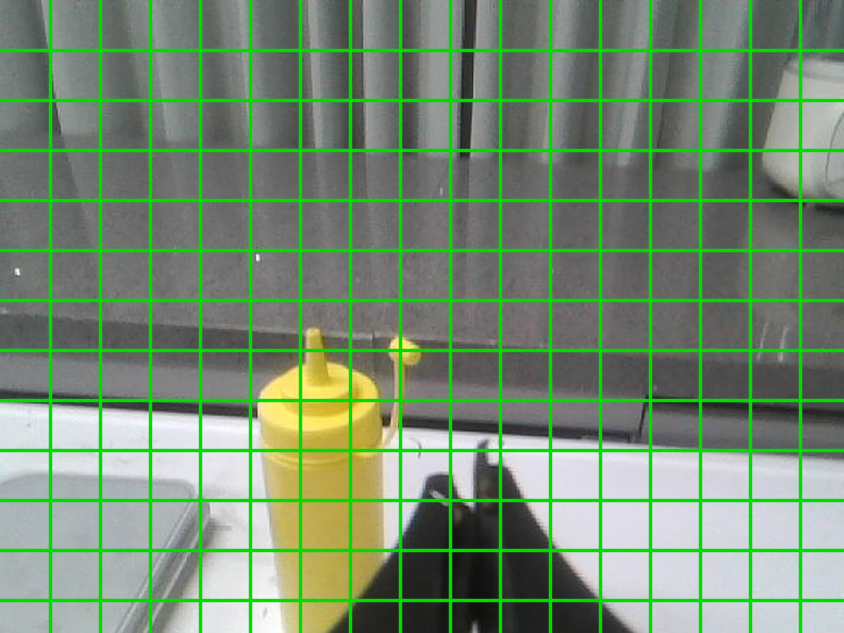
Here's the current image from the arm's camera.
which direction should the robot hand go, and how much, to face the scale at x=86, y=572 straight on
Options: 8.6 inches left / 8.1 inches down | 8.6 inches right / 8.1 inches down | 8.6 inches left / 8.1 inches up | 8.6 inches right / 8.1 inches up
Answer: 8.6 inches left / 8.1 inches down
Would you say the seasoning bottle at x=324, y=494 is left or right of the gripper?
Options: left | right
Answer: left
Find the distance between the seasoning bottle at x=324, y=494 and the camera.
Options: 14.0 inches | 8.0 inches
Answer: 14.0 inches
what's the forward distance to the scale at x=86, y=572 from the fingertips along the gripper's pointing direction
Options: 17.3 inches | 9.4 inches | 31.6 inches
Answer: 9.4 inches
